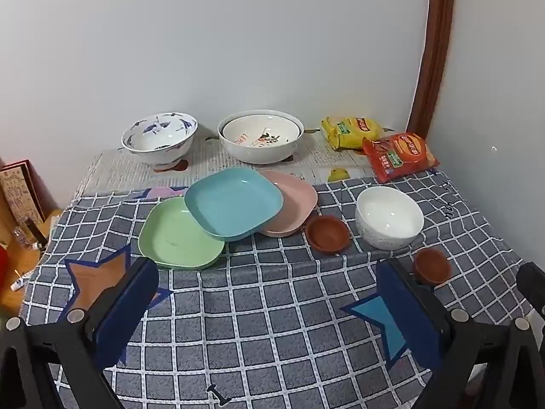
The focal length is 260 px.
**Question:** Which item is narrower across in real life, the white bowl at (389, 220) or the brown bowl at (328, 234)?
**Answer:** The brown bowl

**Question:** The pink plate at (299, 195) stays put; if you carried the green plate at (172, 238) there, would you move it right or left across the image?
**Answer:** Right

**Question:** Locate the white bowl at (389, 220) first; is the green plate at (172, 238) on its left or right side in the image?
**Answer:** Left

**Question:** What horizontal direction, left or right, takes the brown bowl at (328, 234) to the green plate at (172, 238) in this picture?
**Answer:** Left

